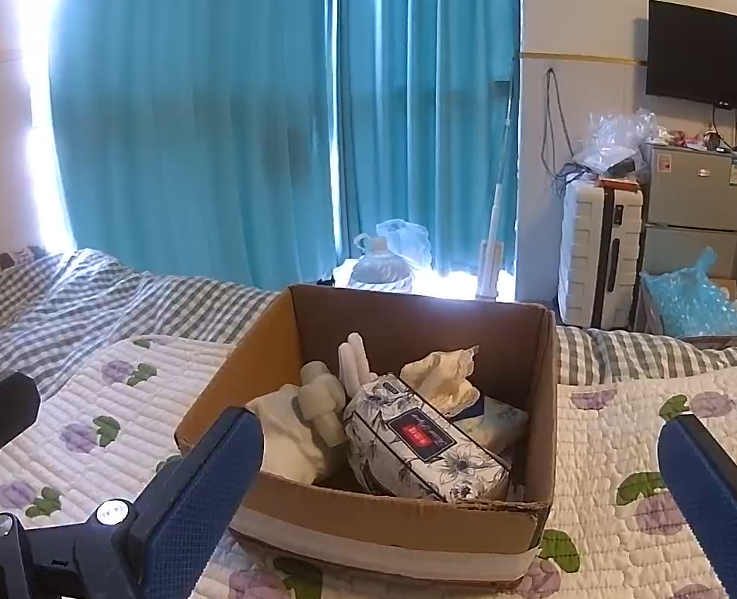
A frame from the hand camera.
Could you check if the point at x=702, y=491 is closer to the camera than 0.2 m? yes
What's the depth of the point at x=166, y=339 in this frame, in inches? approx. 22.1 in
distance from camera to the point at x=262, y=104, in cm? approx. 172.5 cm
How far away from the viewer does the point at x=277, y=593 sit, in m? approx. 0.274 m
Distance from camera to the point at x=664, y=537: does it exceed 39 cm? no
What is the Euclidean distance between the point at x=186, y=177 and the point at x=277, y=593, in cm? approx. 140.2 cm
